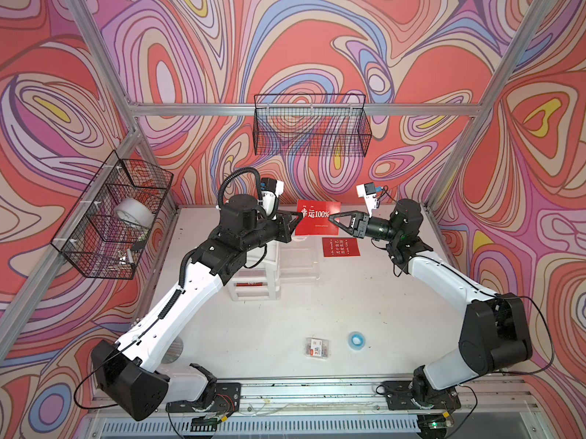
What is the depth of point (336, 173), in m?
1.15
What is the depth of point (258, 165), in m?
1.11
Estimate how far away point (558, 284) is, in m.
0.67
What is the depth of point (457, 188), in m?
1.07
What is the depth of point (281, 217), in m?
0.59
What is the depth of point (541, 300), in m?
0.71
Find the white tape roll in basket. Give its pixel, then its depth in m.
(127, 209), 0.767 m
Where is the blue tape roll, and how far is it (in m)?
(357, 340), 0.846 m
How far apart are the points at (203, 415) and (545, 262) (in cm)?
98.8
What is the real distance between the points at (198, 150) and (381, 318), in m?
0.92
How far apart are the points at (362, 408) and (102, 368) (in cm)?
65.0
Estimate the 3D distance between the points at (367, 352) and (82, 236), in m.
0.86
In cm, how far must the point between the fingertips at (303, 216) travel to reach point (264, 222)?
12.7
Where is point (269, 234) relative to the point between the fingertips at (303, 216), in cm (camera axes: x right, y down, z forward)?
-8.0, 4.6, -9.4
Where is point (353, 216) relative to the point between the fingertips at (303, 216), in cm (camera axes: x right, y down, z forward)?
13.5, -0.1, 2.0
